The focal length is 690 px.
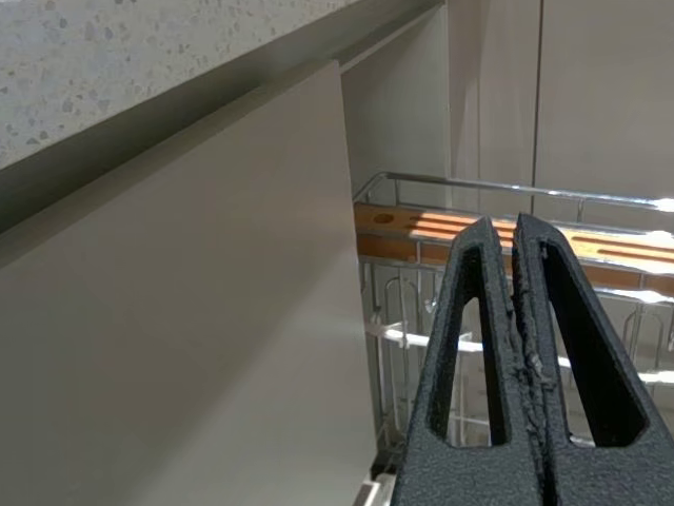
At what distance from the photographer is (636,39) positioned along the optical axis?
2.142 feet

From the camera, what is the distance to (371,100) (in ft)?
2.40

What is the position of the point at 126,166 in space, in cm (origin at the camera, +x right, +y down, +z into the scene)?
(-8.0, -3.3, 28.0)

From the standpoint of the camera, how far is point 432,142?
73.8 cm

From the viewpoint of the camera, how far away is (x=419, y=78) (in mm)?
701

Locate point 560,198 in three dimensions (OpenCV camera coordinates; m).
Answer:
(0.260, -0.064, 0.769)

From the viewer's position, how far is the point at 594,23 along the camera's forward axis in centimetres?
66.3

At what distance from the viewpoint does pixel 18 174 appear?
0.814 feet

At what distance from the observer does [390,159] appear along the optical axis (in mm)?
762

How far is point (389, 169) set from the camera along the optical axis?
0.77 metres

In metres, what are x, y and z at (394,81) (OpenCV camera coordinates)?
(0.060, -0.178, 0.712)

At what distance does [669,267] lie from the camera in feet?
1.76
